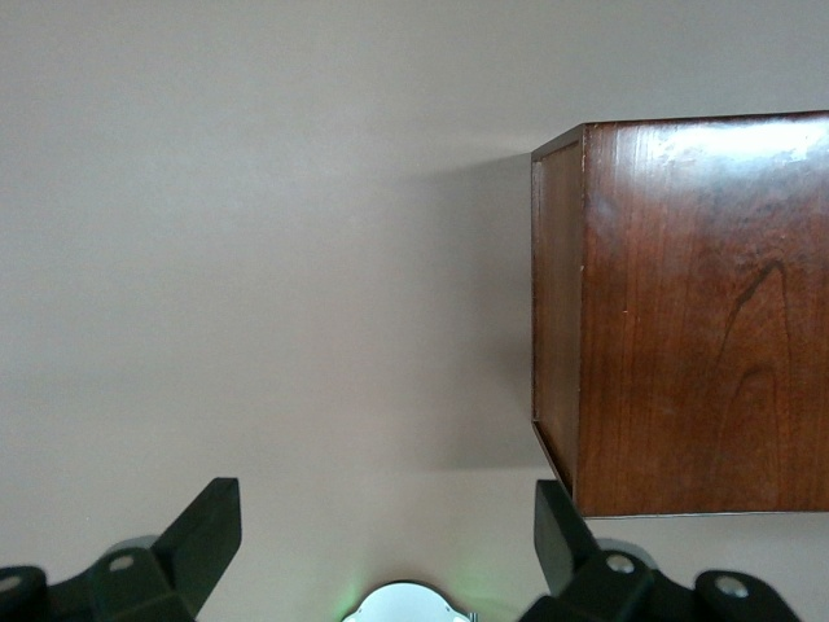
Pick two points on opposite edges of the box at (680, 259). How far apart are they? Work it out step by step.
Actual size ≈ 33.8 cm
Edges: (679, 119), (682, 512)
Size in the image = √((682 - 679)² + (512 - 119)²) = 393 px
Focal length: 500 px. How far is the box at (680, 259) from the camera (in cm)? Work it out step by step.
Distance from the camera = focal length · actual size / size in the image = 500 · 33.8 / 393 = 43.0 cm
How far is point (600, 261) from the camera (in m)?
0.409
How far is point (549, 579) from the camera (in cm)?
14.0
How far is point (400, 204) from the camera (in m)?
0.611
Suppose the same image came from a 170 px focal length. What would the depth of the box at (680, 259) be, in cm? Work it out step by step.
Distance from the camera = focal length · actual size / size in the image = 170 · 33.8 / 393 = 14.6 cm
